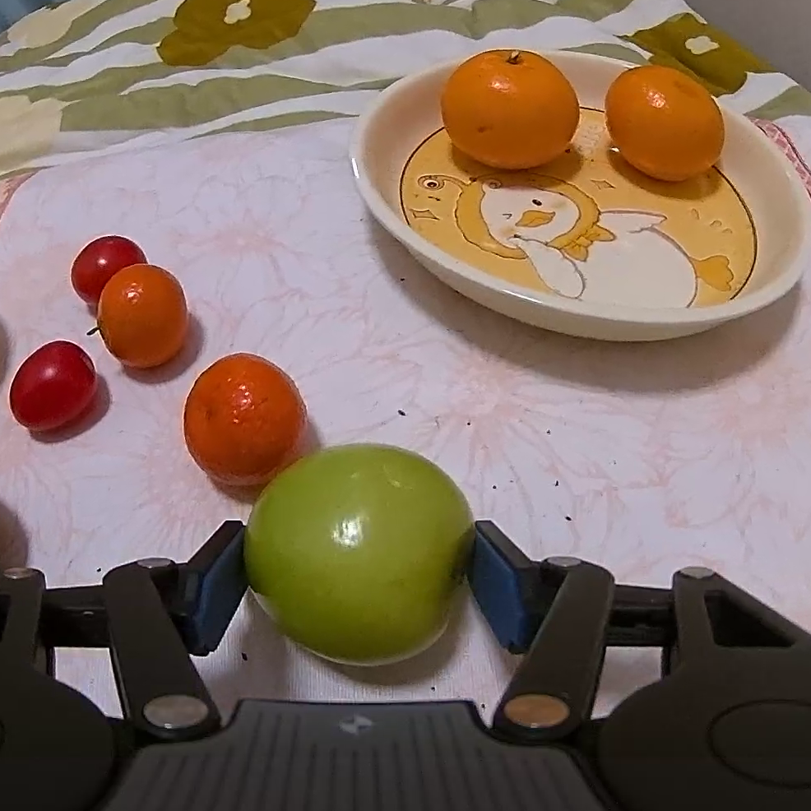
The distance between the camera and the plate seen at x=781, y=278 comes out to 17 cm.
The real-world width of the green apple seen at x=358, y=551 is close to 5 cm.
